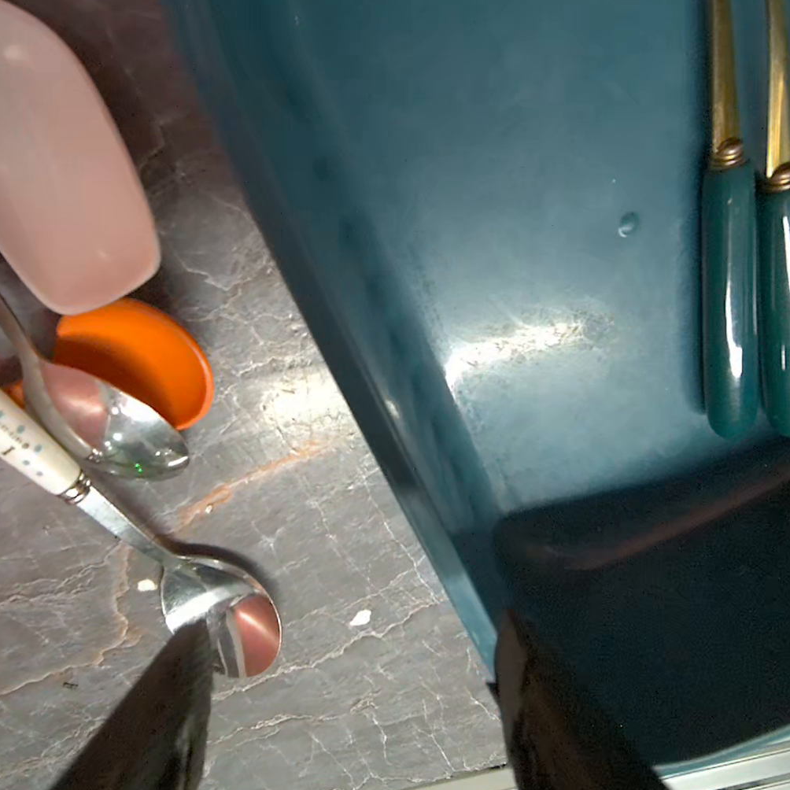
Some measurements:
Question: If this image were projected onto a see-through screen, is the white-handled metal spoon @ column 208, row 592 on the right or left for viewers behind the screen?
Answer: right

Question: Gripper's trailing side when heading for the orange spoon @ column 123, row 342, camera view: left or right?
Answer: right

Question: If the image were displayed upside down on a monitor, which of the orange spoon @ column 123, row 342 or the white-handled metal spoon @ column 208, row 592 would a viewer see further up the screen?
Answer: the white-handled metal spoon

Question: If the gripper ignored the item closer to the image's top edge, which of the orange spoon @ column 123, row 342 or the white-handled metal spoon @ column 208, row 592 would it pick?
Answer: the white-handled metal spoon

Question: If this photo were cut into a left photo and a right photo, which one, right or left, would the white-handled metal spoon @ column 208, row 592 mostly be missing from?
Answer: right

